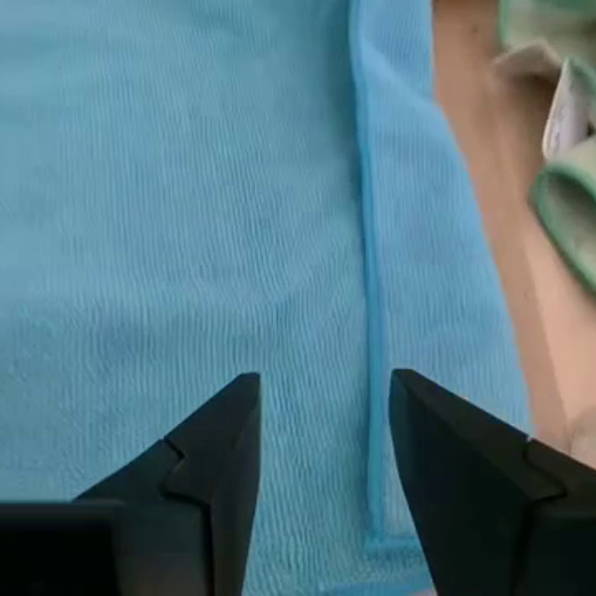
Could you check whether the blue towel near x=149, y=206 is right or left of the gripper in this image? left
Does the white tag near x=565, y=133 need to be pushed right or left to be horizontally centred in the photo? left
As seen in this image, should the gripper go down or up to get clear of the blue towel near x=149, y=206? down
